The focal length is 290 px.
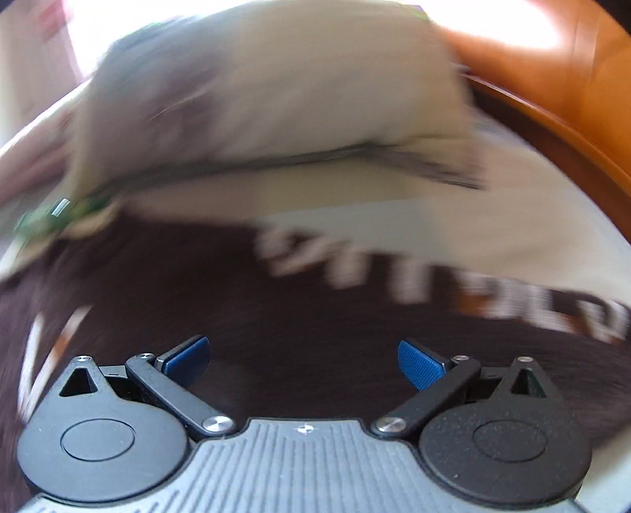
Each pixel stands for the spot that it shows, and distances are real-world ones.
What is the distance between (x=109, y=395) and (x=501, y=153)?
0.514 m

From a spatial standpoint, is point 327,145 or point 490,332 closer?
point 490,332

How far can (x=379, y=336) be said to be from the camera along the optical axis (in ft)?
0.571

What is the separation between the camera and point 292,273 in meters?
0.214

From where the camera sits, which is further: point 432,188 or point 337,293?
point 432,188

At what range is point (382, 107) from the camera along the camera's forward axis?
0.987ft

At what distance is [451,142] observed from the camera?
311 millimetres

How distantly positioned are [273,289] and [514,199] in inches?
11.52

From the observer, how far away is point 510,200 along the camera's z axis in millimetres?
272

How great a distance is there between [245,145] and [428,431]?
1.195 feet

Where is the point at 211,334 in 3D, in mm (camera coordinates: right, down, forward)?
(-62, 41, 183)

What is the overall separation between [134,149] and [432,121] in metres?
0.402

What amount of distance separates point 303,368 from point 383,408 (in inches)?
2.01

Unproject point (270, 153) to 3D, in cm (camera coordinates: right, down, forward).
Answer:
(-4.4, -15.1, 35.5)

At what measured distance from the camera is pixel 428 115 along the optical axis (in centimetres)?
29.9

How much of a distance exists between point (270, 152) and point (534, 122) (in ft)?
1.635

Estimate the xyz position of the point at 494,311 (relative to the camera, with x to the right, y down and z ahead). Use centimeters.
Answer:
(13.0, 2.8, 17.1)

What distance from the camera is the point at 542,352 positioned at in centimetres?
14.0

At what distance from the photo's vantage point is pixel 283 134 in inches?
13.09

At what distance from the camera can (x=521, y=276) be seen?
19.6 centimetres

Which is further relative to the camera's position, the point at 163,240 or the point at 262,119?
the point at 262,119

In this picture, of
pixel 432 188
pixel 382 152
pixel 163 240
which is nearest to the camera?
pixel 163 240

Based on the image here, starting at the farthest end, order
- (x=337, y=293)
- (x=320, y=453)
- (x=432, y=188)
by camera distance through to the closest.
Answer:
(x=432, y=188)
(x=337, y=293)
(x=320, y=453)
